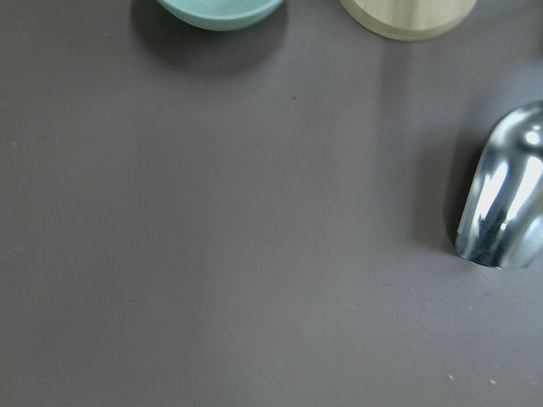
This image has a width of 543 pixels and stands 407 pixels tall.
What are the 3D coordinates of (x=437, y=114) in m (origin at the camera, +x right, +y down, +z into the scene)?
(0.150, -0.080, 0.358)

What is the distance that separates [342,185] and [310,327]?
0.412 feet

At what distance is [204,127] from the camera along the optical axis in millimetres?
336

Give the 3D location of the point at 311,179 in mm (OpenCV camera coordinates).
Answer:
(34, -20, 342)

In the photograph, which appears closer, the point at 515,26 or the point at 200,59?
the point at 200,59

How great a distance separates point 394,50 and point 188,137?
202 mm

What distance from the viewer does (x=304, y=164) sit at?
1.123 ft

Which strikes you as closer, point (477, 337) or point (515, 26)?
point (477, 337)

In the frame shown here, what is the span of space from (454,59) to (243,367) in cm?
33.3

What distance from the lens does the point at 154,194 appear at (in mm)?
328

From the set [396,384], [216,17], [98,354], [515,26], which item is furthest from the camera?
[515,26]

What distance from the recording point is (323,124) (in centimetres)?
34.7

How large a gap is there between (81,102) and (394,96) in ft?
0.889

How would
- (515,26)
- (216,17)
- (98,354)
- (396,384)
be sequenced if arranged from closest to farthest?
(216,17), (98,354), (396,384), (515,26)

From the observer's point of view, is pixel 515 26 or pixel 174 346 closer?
pixel 174 346

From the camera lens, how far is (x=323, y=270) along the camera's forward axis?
337 mm

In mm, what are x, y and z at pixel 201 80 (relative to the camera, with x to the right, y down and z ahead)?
(-61, -105, 339)

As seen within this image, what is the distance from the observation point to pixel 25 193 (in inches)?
12.52

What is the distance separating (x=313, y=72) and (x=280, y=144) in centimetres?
7.2

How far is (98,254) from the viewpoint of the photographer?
0.320 m

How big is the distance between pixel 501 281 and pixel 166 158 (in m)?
0.316

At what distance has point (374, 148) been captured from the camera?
0.350 meters

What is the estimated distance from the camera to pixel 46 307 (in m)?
0.313
